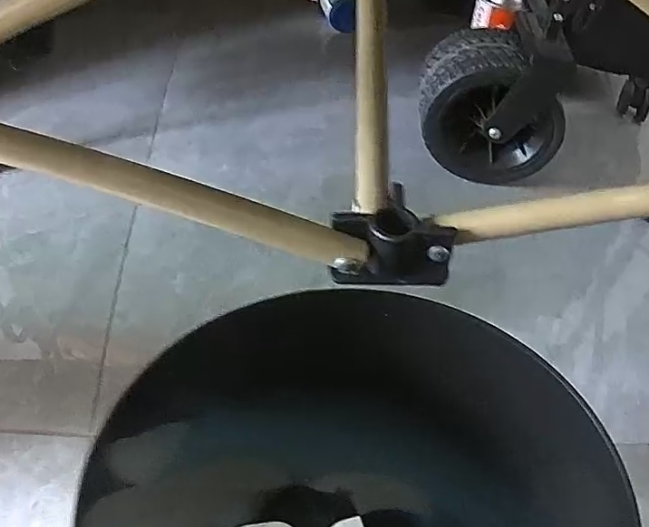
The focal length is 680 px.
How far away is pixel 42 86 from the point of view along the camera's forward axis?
0.900 meters

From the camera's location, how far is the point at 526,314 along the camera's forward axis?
0.678 metres

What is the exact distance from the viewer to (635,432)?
591 millimetres

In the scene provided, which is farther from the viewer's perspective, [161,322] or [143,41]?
[143,41]

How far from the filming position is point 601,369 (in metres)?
0.639

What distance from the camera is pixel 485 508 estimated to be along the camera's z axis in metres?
0.358

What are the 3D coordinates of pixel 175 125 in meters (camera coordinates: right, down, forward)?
(-0.188, -0.181, 0.845)

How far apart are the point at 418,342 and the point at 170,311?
14.77 inches

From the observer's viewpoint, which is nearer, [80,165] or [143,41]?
[80,165]

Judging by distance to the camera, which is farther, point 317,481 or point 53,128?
point 53,128

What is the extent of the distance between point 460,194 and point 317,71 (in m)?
0.310

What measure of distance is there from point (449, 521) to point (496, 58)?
20.12 inches

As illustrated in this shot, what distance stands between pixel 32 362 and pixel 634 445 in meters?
0.577

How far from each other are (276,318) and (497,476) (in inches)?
5.85

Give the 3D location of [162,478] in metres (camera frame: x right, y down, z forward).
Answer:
(-0.079, 0.103, 0.309)

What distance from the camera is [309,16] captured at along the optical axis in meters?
1.080

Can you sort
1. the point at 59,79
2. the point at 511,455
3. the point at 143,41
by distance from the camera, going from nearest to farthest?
the point at 511,455 < the point at 59,79 < the point at 143,41

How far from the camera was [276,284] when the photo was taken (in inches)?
26.56

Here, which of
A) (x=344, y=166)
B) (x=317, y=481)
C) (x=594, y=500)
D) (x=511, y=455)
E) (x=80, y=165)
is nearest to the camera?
(x=80, y=165)

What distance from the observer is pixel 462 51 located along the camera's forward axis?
2.408 ft

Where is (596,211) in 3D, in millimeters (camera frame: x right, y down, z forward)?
(111, -24, 262)

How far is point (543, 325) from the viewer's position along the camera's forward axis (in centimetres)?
67.0

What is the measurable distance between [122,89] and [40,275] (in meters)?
0.352
